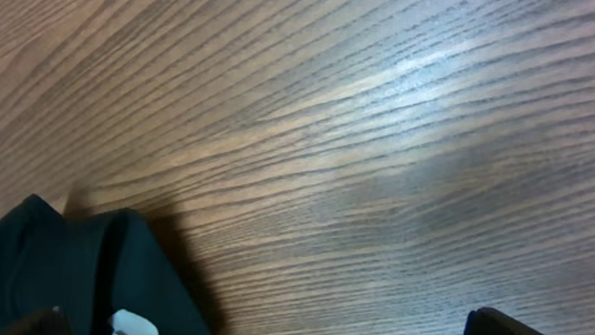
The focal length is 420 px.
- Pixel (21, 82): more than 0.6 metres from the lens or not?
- no
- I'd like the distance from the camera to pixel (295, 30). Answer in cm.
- The camera is 24.1 centimetres from pixel (295, 30).
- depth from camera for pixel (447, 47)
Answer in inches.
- Maybe 8.6 inches.
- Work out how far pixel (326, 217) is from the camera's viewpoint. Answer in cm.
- I'd say 24.7 centimetres.
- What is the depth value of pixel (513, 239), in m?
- Pixel (513, 239) sits about 0.218 metres away.
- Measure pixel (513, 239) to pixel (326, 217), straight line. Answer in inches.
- approx 3.8 inches
